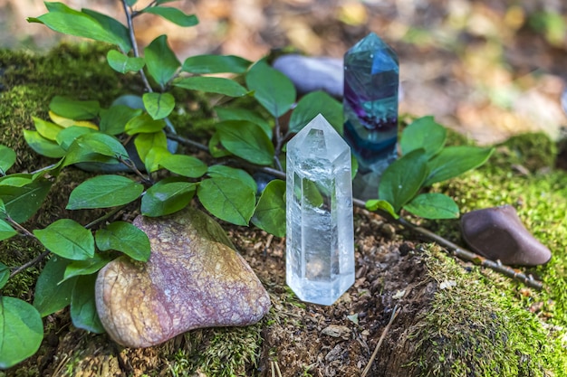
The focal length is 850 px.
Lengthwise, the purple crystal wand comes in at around 0.07 m.
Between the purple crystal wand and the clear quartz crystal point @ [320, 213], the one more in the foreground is the clear quartz crystal point.
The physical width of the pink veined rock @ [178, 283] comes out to 0.06 m.
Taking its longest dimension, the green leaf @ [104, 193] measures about 0.03 m.
